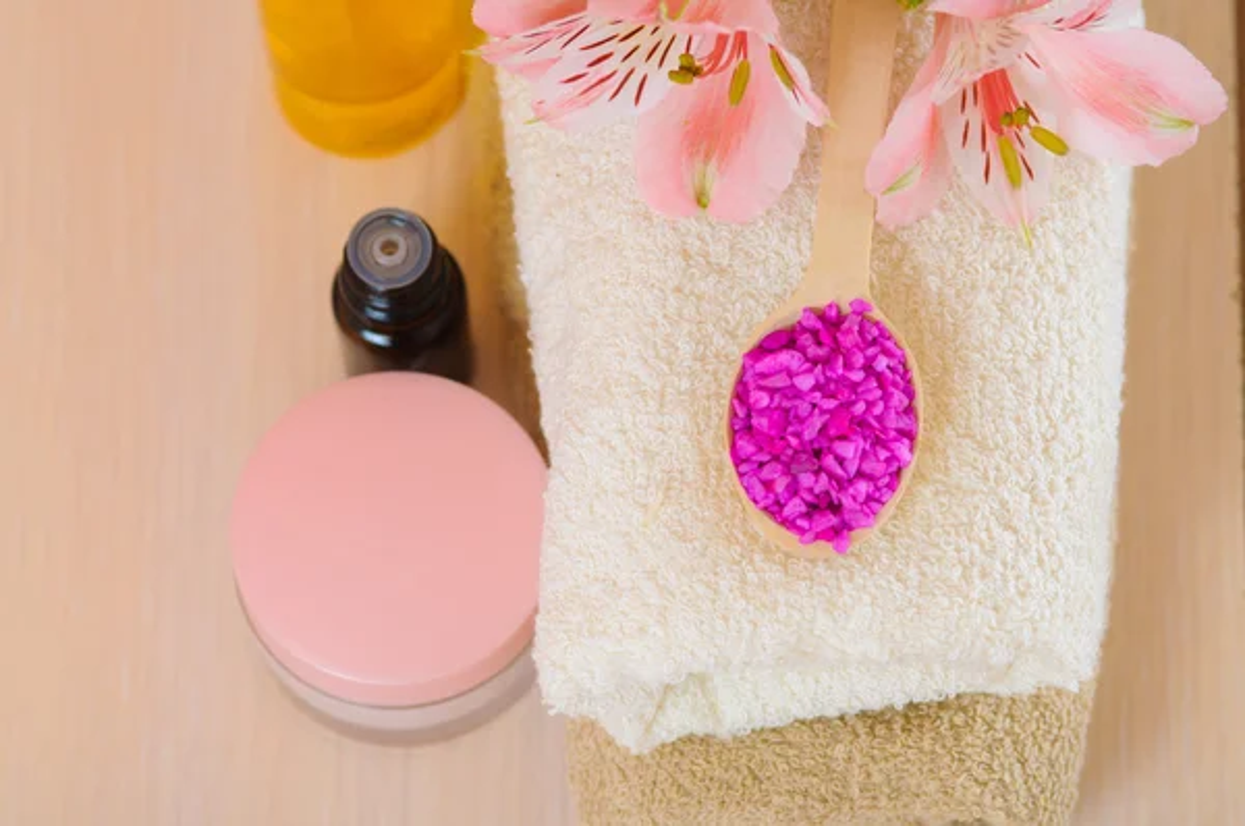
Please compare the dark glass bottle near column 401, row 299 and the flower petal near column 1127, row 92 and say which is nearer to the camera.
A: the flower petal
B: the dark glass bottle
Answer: A: the flower petal
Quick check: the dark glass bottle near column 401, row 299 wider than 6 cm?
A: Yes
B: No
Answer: B: No
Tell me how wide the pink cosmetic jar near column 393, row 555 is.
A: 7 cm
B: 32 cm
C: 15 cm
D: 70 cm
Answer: A: 7 cm
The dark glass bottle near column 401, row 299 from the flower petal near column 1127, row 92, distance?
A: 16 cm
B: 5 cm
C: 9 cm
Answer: A: 16 cm
